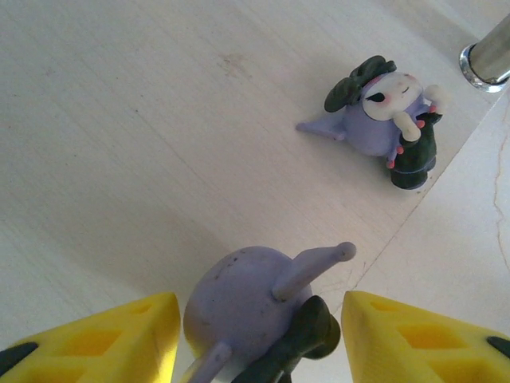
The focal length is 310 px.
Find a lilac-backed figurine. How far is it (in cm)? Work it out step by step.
Position in the image: (378, 108)
Edge pixels: (333, 88), (435, 146)
Size in the image = sqrt((435 - 333)^2 + (146 - 88)^2) = 117 px
Actual size ≈ 4.8 cm
Distance from the camera = focal length * actual size / size in the image = 310 * 4.8 / 117 = 12.7 cm
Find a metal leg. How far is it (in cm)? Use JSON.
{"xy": [486, 59], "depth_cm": 16.3}
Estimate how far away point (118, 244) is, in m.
0.120
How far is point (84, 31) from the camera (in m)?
0.139
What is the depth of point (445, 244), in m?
0.218
